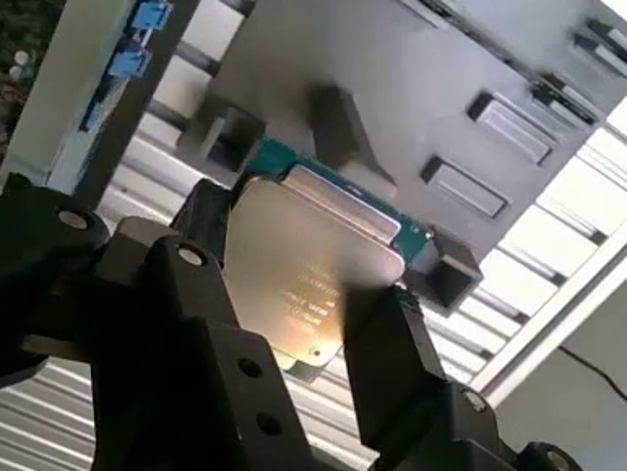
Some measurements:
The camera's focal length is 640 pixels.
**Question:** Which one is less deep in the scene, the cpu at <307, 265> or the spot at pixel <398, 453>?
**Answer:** spot at pixel <398, 453>

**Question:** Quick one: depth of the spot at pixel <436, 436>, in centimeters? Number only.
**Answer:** 10.9

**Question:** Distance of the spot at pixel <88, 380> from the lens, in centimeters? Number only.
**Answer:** 48.8

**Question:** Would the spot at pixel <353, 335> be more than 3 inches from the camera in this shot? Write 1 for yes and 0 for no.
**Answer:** 1

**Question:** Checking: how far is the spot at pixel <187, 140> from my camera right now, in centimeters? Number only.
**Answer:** 40.4

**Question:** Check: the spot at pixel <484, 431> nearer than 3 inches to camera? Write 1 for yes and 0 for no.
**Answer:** 0

